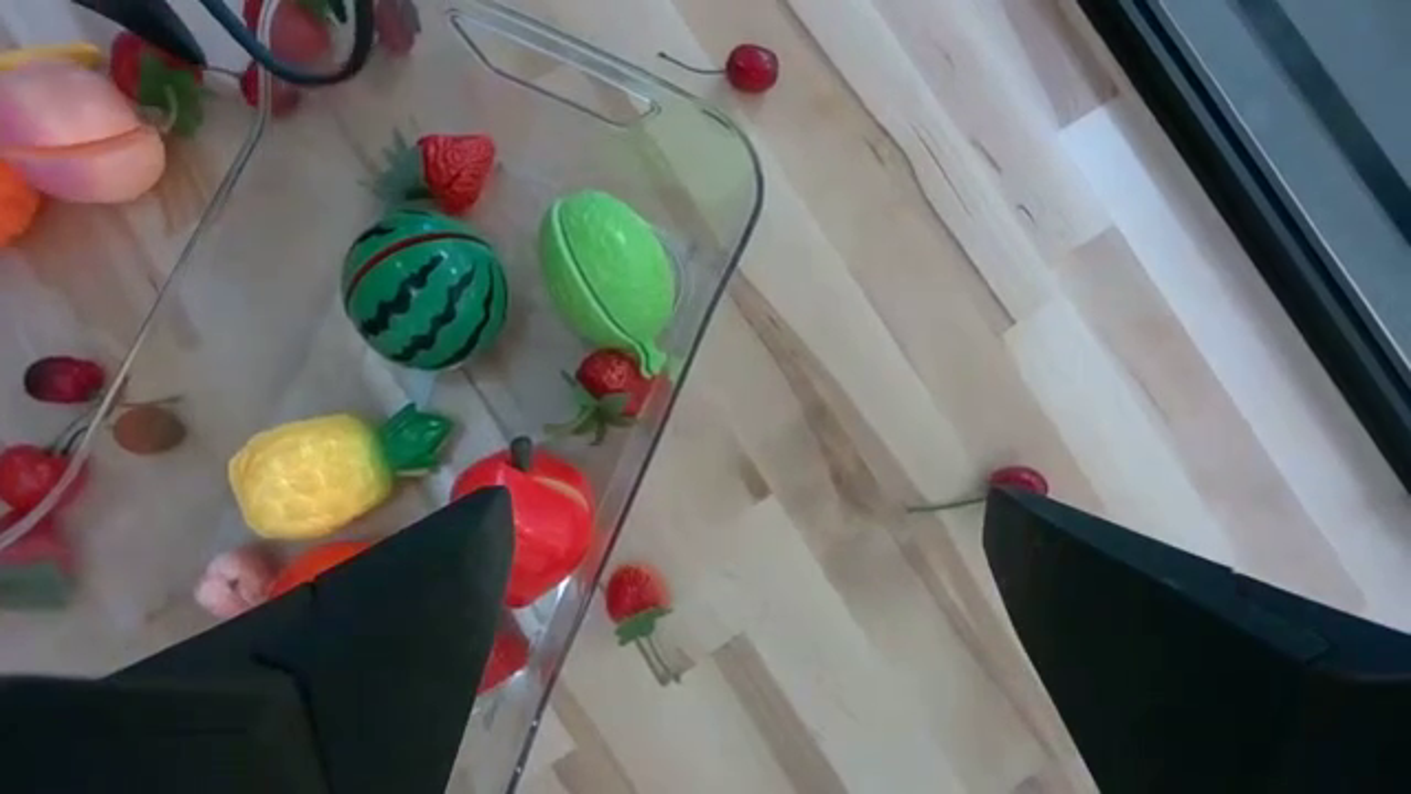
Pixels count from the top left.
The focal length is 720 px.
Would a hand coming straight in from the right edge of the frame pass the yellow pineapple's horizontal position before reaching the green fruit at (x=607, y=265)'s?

No.

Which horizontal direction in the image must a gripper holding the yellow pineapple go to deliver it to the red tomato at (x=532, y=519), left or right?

Right.

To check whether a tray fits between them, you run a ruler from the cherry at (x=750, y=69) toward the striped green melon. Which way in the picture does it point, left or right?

Left.

